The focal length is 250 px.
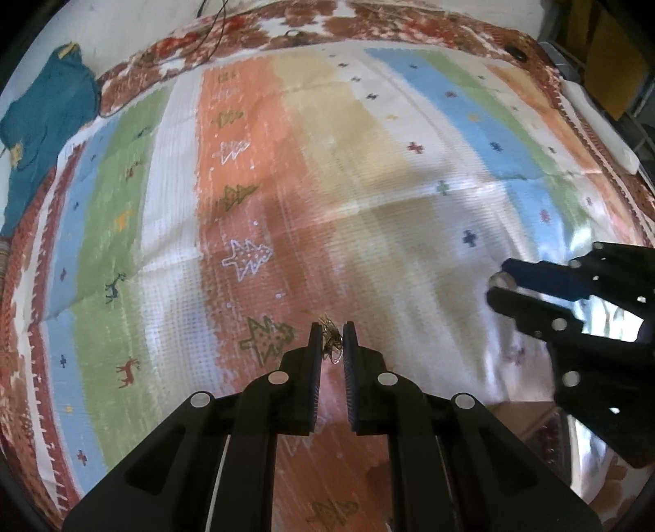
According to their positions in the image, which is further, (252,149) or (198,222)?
(252,149)

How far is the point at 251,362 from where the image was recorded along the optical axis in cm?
16.6

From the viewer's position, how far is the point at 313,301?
0.19m

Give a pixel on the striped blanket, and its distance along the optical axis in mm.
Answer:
[369,172], 226 mm

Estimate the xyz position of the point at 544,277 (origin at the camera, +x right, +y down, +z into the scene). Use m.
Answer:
(0.115, 0.004, 0.100)

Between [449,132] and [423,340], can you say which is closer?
[423,340]

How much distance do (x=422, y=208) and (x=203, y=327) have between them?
0.21 meters

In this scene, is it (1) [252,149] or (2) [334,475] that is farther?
(1) [252,149]

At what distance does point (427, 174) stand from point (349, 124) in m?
0.11

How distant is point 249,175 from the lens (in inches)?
8.87

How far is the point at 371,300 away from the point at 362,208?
3.15 inches

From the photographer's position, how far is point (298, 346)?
0.17 metres

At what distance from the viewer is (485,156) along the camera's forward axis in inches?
9.71

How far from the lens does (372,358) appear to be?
9.2cm

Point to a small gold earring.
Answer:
[330, 338]

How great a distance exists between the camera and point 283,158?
0.23 meters

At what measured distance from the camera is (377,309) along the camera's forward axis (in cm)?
18.5

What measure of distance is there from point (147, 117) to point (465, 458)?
506 mm

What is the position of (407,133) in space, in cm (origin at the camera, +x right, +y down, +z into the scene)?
(8.7, -15.7, 25.0)
